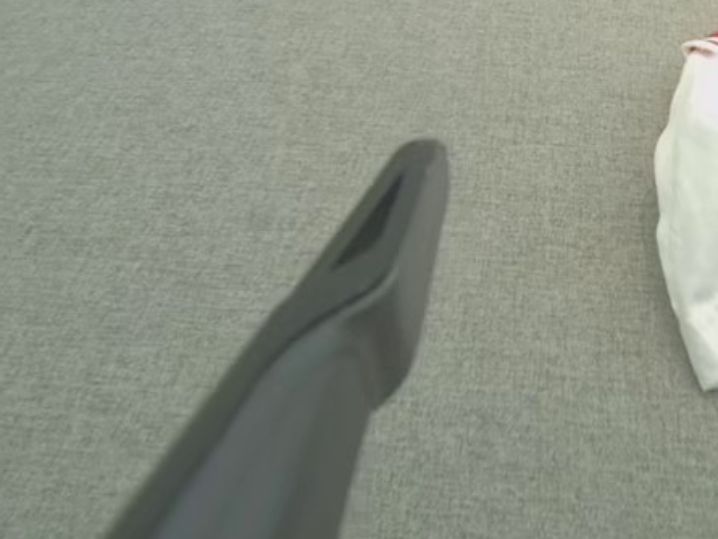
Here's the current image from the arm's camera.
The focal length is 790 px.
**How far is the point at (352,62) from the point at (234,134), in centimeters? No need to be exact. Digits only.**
5

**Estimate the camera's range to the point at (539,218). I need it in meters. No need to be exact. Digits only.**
0.24

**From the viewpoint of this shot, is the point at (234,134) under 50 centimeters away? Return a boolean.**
true

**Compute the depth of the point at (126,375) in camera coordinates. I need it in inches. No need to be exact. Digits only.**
9

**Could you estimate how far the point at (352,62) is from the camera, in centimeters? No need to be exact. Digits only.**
30

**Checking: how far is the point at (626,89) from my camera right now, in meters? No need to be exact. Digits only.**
0.27

